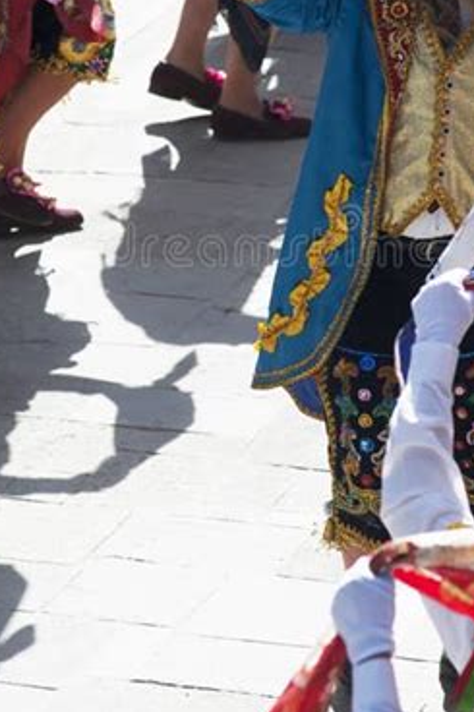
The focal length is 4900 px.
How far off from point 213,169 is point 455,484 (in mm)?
8084

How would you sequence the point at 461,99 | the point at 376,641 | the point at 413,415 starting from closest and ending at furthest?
the point at 376,641
the point at 413,415
the point at 461,99

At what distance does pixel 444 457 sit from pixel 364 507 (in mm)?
2786

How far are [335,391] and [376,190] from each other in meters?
0.47

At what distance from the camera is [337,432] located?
30.9ft

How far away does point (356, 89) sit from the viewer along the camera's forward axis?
30.1ft

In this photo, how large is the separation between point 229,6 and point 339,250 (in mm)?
5277

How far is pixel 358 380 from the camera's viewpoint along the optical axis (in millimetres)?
9325

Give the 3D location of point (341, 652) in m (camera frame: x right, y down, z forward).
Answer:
(0.12, 0.35, 5.78)

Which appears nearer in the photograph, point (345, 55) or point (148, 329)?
point (345, 55)

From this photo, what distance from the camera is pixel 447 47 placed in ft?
29.9

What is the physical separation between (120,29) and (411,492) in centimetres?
1030

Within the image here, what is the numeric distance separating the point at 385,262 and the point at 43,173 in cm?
547

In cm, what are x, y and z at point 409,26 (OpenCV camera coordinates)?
(32, -61, 908)

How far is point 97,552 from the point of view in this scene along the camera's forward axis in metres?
10.7

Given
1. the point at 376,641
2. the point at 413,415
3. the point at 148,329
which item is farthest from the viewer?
the point at 148,329

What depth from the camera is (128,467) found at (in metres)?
11.4

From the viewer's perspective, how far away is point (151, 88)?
15227 mm

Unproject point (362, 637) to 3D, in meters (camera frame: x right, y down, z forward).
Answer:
(0.15, 0.32, 5.66)

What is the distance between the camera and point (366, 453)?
934 centimetres

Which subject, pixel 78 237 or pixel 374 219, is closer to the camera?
pixel 374 219

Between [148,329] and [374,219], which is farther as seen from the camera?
[148,329]

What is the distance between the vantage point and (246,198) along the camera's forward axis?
1421cm
